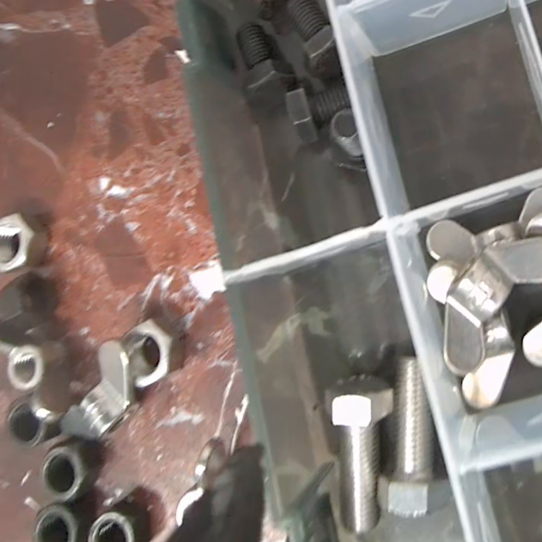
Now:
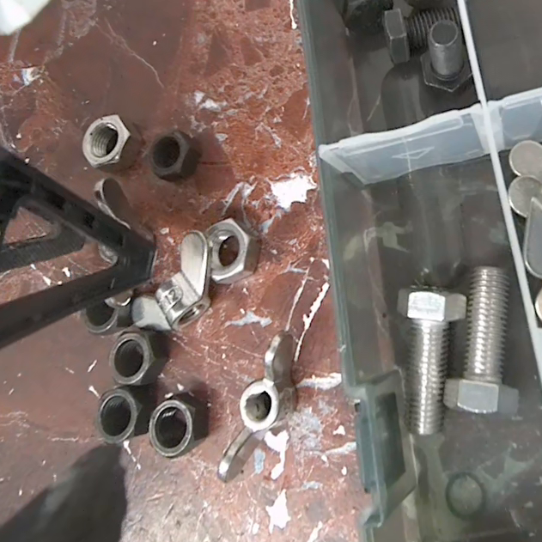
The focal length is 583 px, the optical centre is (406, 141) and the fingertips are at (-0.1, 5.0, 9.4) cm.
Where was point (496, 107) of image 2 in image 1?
[403, 220]
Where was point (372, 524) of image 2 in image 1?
out of view
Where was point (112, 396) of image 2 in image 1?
[47, 514]
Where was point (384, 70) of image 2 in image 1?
[294, 145]
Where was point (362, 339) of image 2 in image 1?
[291, 438]
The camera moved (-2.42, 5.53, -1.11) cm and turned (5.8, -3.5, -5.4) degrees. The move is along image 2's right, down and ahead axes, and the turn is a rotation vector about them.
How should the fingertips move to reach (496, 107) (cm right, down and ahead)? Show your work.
In image 1: (403, 220)
Lens distortion: small
Without the rotation = (403, 220) rotated by (-5.8, 3.5, 5.4) degrees = (429, 282)
Shift in y = 282 - 107 = 175 px
Pixels from centre = 282 - 141 = 141 px
Depth = (focal length · move down - pixels from centre · move ahead) / shift = (583 · 5.53 - 141 · (-1.11)) / 175 = (3223.99 - (-156.51)) / 175 = 3380.5 / 175 = 19.3 cm
Right of the camera = (x - centre x) · depth / focal length = (496 - 406) · 19.3 / 583 = 3.0 cm
Down from the camera = (y - centre y) · depth / focal length = (107 - 141) · 19.3 / 583 = -1.1 cm
Offset = (right, down, depth) - fingertips = (3.0, -1.1, 19.3) - (-0.1, 5.0, 9.4) = (3.1, -6.1, 9.9) cm
If I closed now, would that point be between the fingertips? no
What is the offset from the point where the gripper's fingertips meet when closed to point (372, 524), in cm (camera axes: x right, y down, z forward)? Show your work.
In image 1: out of view, so can't triangulate
Depth ≈ 18.2 cm
Right of the camera ≈ -1.0 cm
Down from the camera ≈ 11.2 cm
Offset = (right, down, depth) - fingertips = (-1.0, 11.2, 18.2) - (-0.1, 5.0, 9.4) = (-0.9, 6.2, 8.8) cm
If I closed now, would that point be between the fingertips? no
